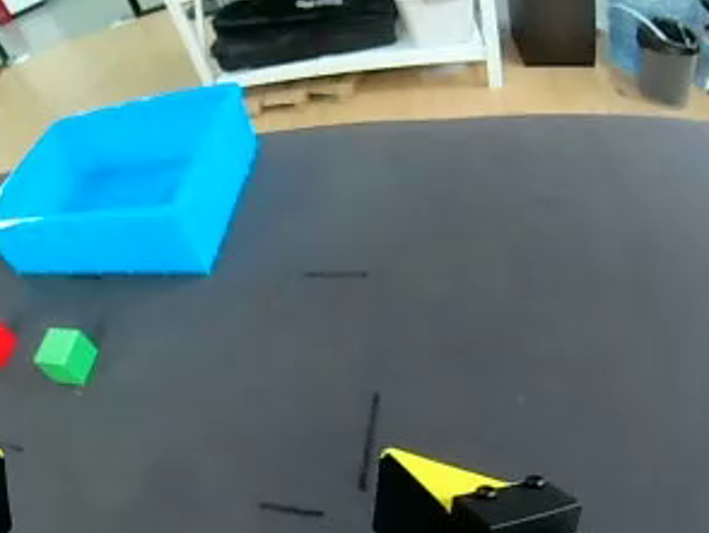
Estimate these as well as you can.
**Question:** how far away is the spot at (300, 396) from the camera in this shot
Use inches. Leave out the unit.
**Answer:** 11.7

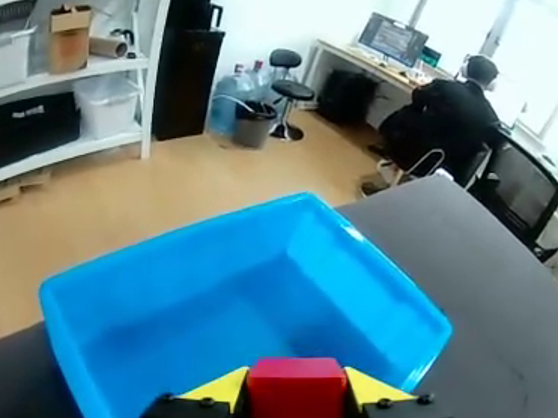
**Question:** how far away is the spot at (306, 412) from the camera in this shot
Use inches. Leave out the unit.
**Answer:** 3.5

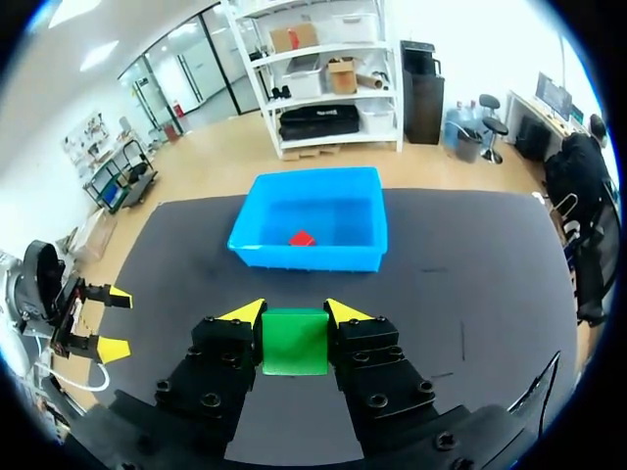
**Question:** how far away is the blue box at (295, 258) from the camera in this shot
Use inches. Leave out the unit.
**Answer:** 11.6

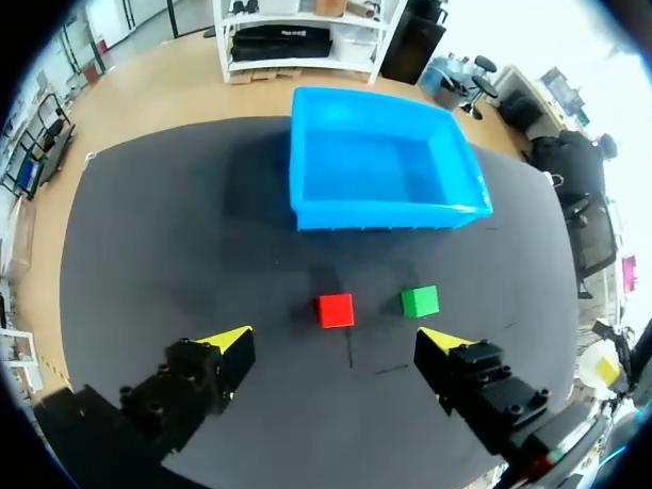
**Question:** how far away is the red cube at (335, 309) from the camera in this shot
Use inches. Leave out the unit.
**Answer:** 7.9

